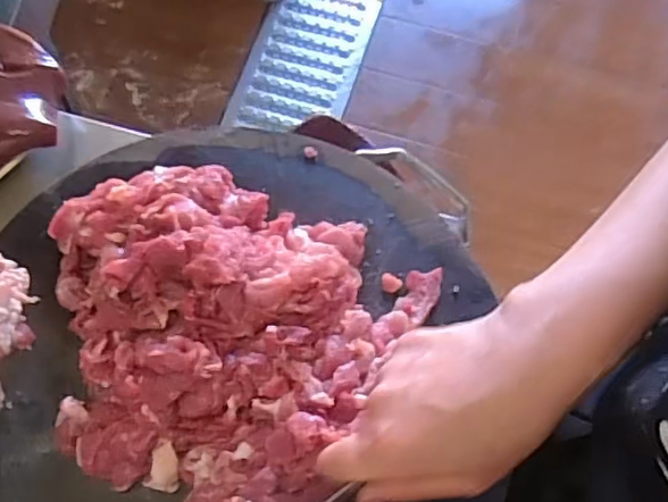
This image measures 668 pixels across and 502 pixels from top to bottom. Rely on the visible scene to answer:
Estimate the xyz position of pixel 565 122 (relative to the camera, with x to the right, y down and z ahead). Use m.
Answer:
(0.460, -0.247, 1.501)

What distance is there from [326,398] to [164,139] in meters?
0.209

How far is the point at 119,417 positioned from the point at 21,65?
0.273 metres

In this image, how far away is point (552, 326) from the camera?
11.43 inches

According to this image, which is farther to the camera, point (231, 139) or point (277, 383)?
point (231, 139)

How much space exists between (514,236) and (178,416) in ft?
3.464

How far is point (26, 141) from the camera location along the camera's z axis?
1.446 feet

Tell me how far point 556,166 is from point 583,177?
0.056 meters

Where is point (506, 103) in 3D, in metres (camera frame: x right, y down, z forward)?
(0.346, -0.292, 1.520)

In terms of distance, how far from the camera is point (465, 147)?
1.447 meters

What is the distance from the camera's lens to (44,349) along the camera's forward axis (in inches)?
14.54

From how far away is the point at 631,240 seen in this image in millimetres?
303

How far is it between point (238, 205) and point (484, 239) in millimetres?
957

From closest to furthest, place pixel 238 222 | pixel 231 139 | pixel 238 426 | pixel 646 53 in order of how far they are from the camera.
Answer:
pixel 238 426
pixel 238 222
pixel 231 139
pixel 646 53

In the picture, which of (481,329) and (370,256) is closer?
(481,329)

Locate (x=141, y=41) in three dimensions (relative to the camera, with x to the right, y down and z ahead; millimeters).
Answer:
(-424, -441, 1437)

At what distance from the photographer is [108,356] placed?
0.341 meters

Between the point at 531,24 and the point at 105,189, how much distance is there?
1.483 m

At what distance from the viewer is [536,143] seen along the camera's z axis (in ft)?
4.780

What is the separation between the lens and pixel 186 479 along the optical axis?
336 millimetres

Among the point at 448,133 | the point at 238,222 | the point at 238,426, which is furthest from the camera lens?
the point at 448,133

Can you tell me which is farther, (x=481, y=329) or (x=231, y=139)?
(x=231, y=139)

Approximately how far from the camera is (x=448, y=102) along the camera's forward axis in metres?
1.502
